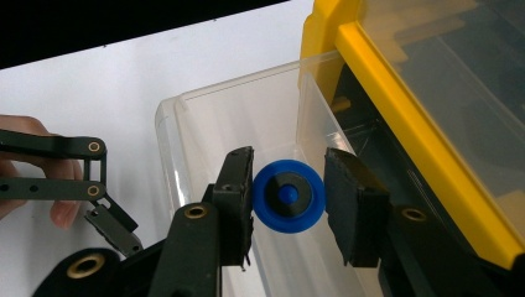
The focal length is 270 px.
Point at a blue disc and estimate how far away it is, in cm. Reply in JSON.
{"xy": [300, 191], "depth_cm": 8.6}
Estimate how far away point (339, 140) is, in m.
0.12
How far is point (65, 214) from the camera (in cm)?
15.1
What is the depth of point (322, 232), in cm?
19.9
